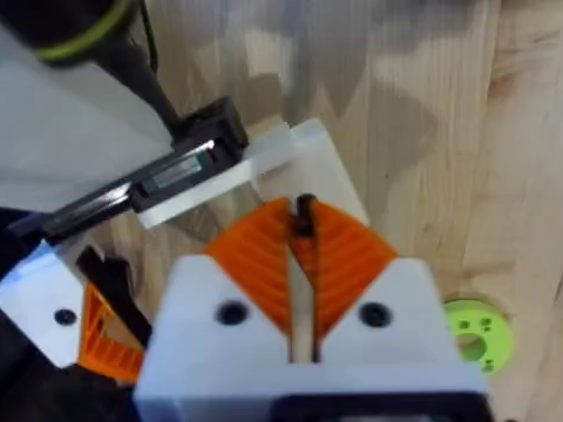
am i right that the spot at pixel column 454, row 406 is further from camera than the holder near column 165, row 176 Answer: no
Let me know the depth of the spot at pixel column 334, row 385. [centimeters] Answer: approx. 10 cm
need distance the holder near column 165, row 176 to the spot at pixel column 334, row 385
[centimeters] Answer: approx. 11 cm
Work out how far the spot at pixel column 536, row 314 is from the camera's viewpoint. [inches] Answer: approx. 16 in
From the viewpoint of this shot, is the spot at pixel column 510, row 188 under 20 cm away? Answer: no
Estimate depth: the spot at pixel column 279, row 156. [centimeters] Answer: approx. 17 cm
